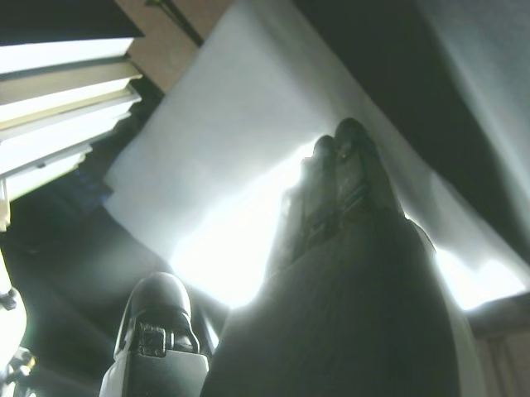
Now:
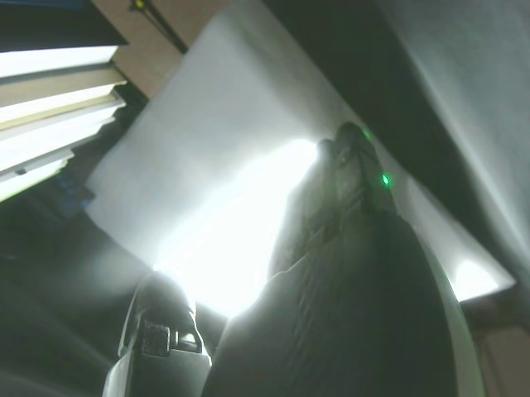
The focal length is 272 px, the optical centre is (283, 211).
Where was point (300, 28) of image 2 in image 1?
[320, 16]
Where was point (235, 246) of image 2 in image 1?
[251, 243]
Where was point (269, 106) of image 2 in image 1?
[288, 99]
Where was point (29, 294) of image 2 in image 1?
[50, 287]
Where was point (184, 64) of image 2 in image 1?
[200, 57]
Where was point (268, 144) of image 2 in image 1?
[286, 138]
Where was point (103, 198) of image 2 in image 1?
[121, 193]
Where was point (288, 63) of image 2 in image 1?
[308, 53]
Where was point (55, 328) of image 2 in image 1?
[75, 320]
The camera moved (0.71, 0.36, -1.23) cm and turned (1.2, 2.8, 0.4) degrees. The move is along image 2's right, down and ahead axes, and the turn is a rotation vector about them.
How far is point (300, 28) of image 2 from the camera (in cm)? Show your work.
In image 1: (320, 16)
Lens distortion: small
Corrected for the turn = (320, 16) rotated by (-1.2, -2.8, -0.4) degrees = (305, 25)
Parallax in x = 305 - 300 = 5 px, too small to triangulate
Depth ≈ 42.1 cm
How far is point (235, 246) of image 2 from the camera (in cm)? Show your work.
In image 1: (251, 243)
Lens distortion: small
Corrected for the turn = (251, 243) rotated by (-1.2, -2.8, -0.4) degrees = (238, 249)
Parallax in x = 238 - 235 = 3 px, too small to triangulate
Depth ≈ 57.7 cm
